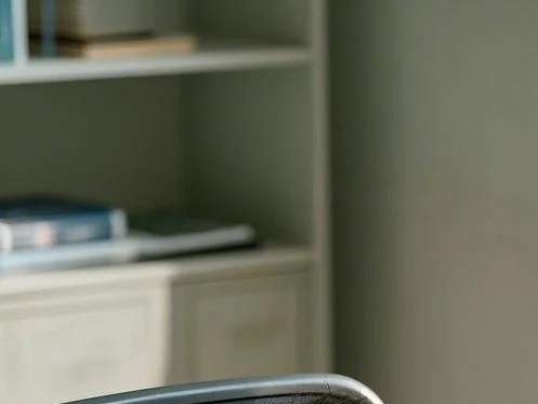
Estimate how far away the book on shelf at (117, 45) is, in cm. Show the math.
Opposite edges: (54, 50), (196, 41)
True span ≈ 16.5 cm
Apparent span = √((196 - 54)² + (50 - 41)²) = 142 px
Focal length ≈ 2840 px
Distance from the camera = focal length · true span / apparent span = 2840 · 16.5 / 142 = 330.0 cm
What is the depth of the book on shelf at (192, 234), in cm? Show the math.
Opposite edges: (127, 240), (250, 226)
True span ≈ 15.0 cm
Apparent span = √((250 - 127)² + (240 - 226)²) = 124 px
Distance from the camera = focal length · true span / apparent span = 2840 · 15.0 / 124 = 343.5 cm
